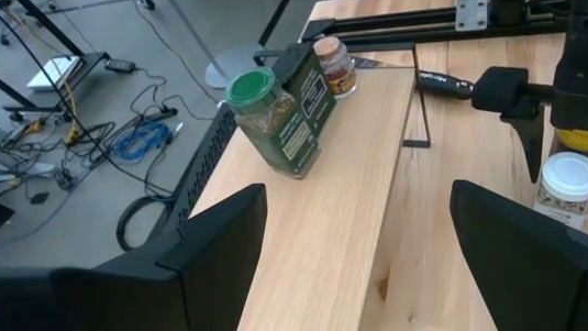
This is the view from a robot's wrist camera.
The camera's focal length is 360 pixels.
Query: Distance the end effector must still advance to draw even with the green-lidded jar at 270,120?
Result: around 7.2 inches
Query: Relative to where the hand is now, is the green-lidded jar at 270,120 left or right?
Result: left
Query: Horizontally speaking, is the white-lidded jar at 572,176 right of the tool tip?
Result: yes
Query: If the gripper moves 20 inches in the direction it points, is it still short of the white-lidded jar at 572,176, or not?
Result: no
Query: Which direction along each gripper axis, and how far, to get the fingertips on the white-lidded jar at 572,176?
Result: right by 8.0 inches, down by 3.3 inches and forward by 7.3 inches
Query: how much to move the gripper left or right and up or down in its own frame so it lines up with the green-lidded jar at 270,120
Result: left by 2.4 inches and down by 1.3 inches
